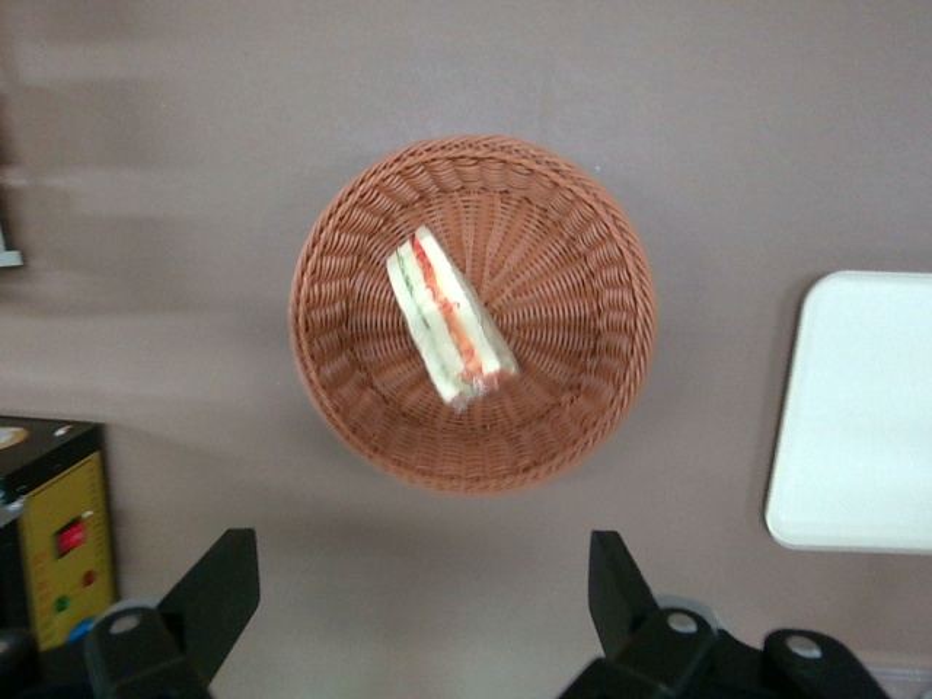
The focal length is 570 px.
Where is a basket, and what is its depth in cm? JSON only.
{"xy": [542, 241], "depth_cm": 47.5}
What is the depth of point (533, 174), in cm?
43.3
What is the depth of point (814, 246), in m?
0.487
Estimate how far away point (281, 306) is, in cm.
50.7
